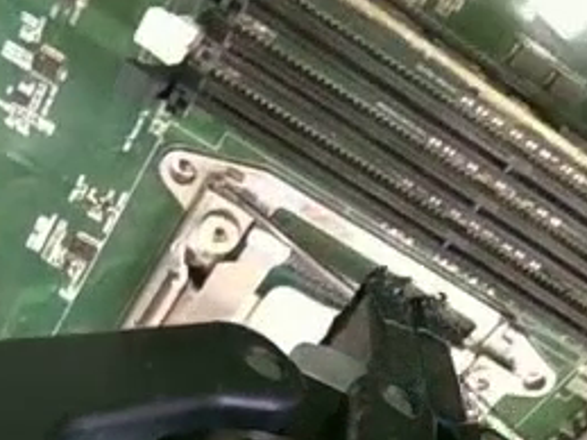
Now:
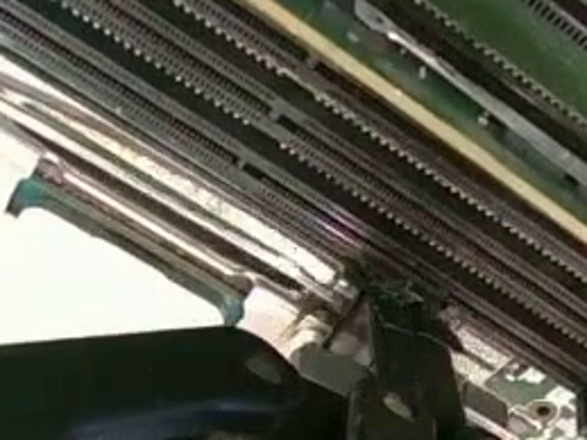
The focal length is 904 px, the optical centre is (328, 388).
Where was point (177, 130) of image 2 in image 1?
[402, 222]
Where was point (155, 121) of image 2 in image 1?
[385, 216]
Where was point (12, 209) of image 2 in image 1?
[261, 290]
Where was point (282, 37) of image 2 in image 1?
[488, 153]
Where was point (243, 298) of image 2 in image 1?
hidden
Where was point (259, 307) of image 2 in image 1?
hidden
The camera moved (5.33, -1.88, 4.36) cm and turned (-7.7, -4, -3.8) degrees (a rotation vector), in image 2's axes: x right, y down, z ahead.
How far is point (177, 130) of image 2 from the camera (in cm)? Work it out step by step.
In image 1: (402, 222)
Lens distortion: small
Without the rotation = (402, 222) rotated by (7.7, 4, 3.8) degrees = (485, 98)
Disparity in x = 485 - 177 = 308 px
Pixels from centre = 485 - 328 = 157 px
Depth = (focal length · move right - pixels from centre · move ahead) / disparity = (904 · 5.33 - 157 · 4.36) / 308 = (4818.32 - 684.52) / 308 = 4133.8 / 308 = 13.4 cm
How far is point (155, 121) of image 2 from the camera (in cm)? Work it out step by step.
In image 1: (385, 216)
Lens distortion: small
Without the rotation = (385, 216) rotated by (7.7, 4, 3.8) degrees = (468, 91)
Disparity in x = 468 - 155 = 313 px
Pixels from centre = 468 - 328 = 140 px
Depth = (focal length · move right - pixels from centre · move ahead) / disparity = (904 · 5.33 - 140 · 4.36) / 313 = (4818.32 - 610.4) / 313 = 4207.92 / 313 = 13.4 cm
